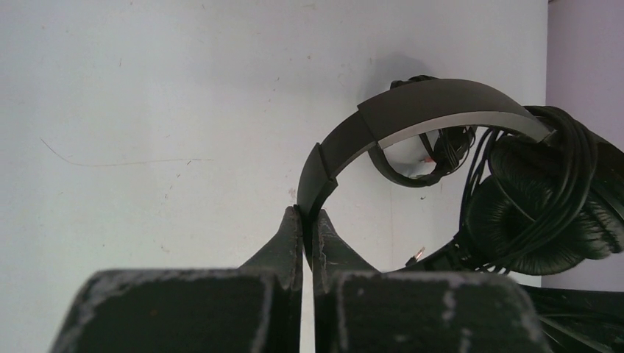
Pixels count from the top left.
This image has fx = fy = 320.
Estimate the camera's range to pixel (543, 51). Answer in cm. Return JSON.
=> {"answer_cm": 68.6}
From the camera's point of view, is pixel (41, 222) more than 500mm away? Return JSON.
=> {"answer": false}
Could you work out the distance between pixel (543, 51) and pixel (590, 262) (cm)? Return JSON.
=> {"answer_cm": 46.5}
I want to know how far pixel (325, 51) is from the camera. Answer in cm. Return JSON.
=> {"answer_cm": 44.9}
